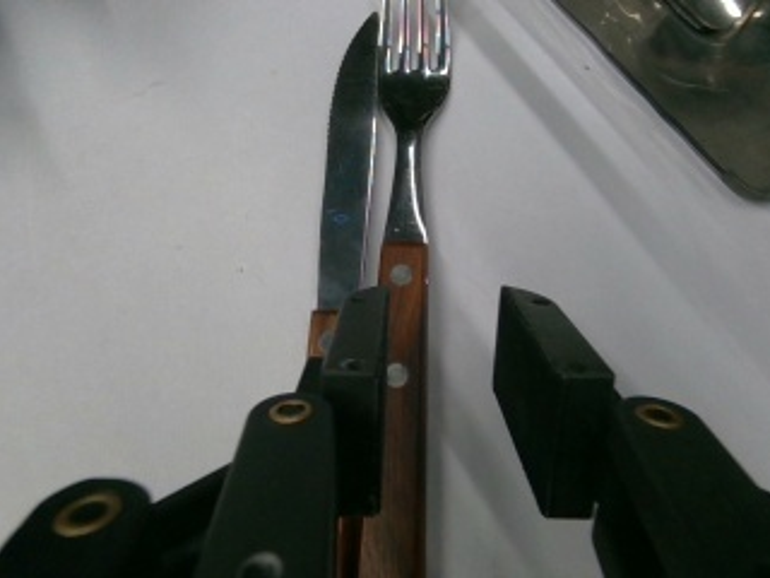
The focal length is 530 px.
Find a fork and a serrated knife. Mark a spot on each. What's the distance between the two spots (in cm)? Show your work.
Fork: at (407, 145), depth ≈ 16.0 cm
Serrated knife: at (345, 181), depth ≈ 15.7 cm
Difference across the image ≈ 2.2 cm
Depth difference = 16.0 − 15.7 = 0.3 cm
Total distance = √(difference across the image² + depth difference²) = √(2.2² + 0.3²) = 2.2 cm
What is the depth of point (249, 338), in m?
0.147
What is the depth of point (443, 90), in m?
0.166
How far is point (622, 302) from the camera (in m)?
0.138
